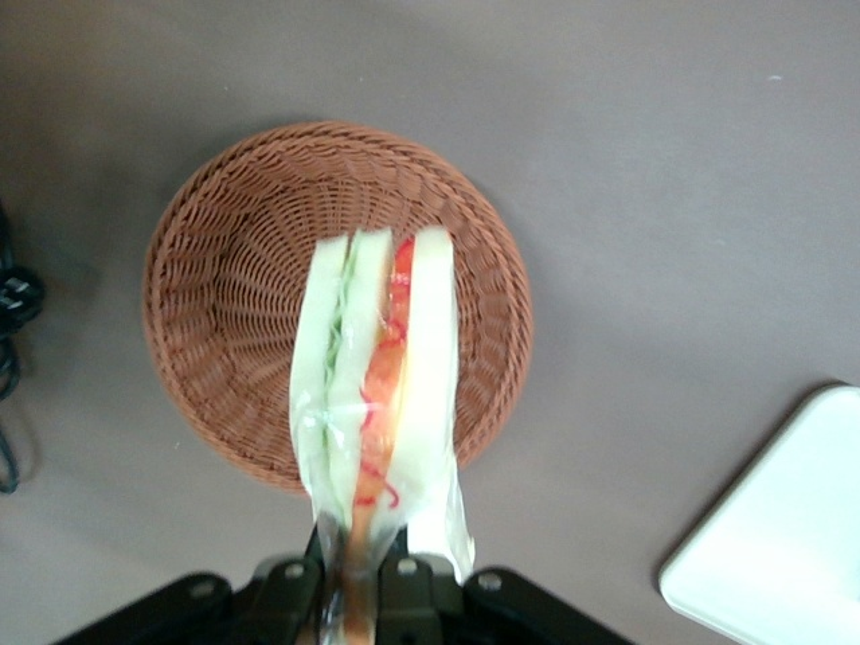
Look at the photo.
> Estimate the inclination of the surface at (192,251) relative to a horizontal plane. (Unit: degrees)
64
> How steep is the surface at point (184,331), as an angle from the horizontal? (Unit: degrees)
59
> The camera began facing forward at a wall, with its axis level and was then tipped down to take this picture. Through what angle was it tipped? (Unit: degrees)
73
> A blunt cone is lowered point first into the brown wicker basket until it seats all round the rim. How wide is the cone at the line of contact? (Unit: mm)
265
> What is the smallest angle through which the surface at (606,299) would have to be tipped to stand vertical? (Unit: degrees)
90
